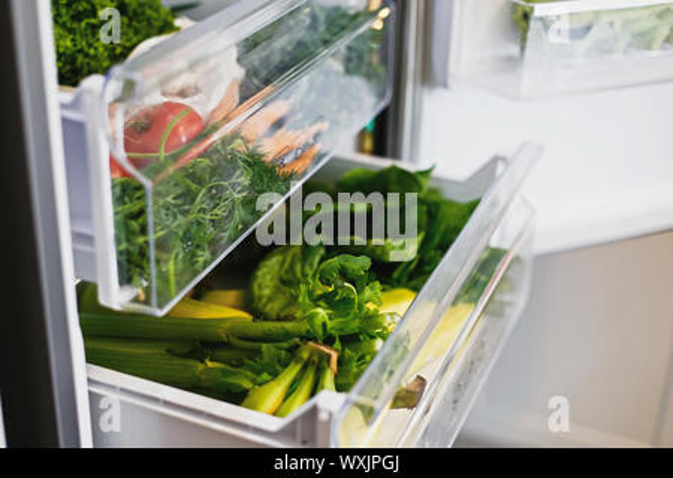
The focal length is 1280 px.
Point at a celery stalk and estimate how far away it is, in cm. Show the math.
Location: (165, 365)
Opposite edges: (84, 345), (253, 386)
Size in pixels = sqrt((253 - 84)^2 + (386 - 345)^2) = 174 px
Physical size ≈ 15.4 cm
Distance = focal length * physical size / size in pixels = 1280 * 15.4 / 174 = 113.3 cm
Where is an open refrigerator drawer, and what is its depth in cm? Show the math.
Location: (403, 360)
Opposite edges: (102, 445), (528, 266)
Size in pixels = sqrt((528 - 102)^2 + (445 - 266)^2) = 462 px
Physical size ≈ 41.0 cm
Distance = focal length * physical size / size in pixels = 1280 * 41.0 / 462 = 113.6 cm
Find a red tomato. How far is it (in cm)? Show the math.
Location: (156, 130)
Opposite edges: (111, 160), (196, 112)
Size in pixels = sqrt((196 - 111)^2 + (160 - 112)^2) = 98 px
Physical size ≈ 8.1 cm
Distance = focal length * physical size / size in pixels = 1280 * 8.1 / 98 = 105.8 cm
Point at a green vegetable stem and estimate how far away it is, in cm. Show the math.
Location: (277, 386)
Opposite edges: (254, 410), (310, 350)
Size in pixels = sqrt((310 - 254)^2 + (410 - 350)^2) = 82 px
Physical size ≈ 6.9 cm
Distance = focal length * physical size / size in pixels = 1280 * 6.9 / 82 = 107.7 cm
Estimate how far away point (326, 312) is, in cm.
112.3
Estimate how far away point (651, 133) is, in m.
1.610
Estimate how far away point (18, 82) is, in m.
0.941
